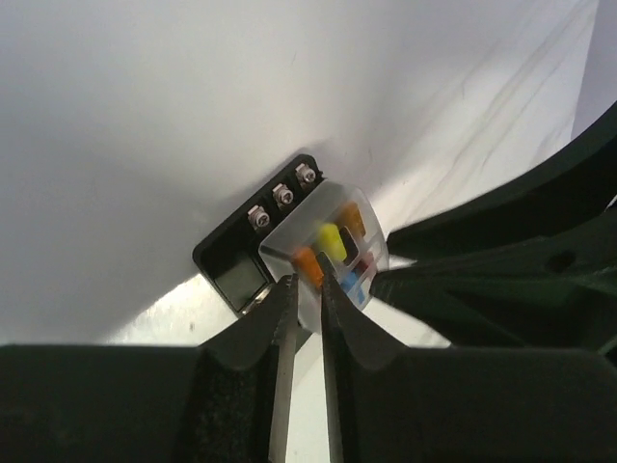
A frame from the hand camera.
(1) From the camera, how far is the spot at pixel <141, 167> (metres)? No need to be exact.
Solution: 0.12
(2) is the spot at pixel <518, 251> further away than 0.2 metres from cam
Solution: No.
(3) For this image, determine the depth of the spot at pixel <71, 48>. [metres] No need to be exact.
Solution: 0.10
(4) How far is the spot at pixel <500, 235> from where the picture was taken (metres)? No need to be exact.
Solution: 0.16
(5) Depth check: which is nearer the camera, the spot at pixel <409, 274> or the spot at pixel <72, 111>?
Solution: spot at pixel <72, 111>
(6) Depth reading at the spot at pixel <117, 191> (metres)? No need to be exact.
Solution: 0.12
